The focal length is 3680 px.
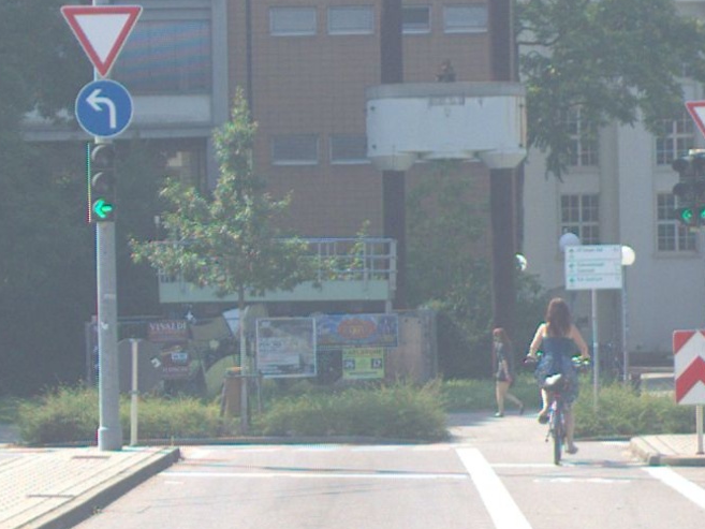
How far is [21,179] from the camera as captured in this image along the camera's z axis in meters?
78.4

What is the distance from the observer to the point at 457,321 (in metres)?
76.4

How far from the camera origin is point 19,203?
3081 inches

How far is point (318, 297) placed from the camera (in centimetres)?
7615

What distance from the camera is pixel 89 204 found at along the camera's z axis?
78.8 m

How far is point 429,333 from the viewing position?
76370mm

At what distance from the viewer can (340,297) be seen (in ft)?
250

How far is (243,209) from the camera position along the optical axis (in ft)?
215

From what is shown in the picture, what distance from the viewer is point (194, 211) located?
77.1 m
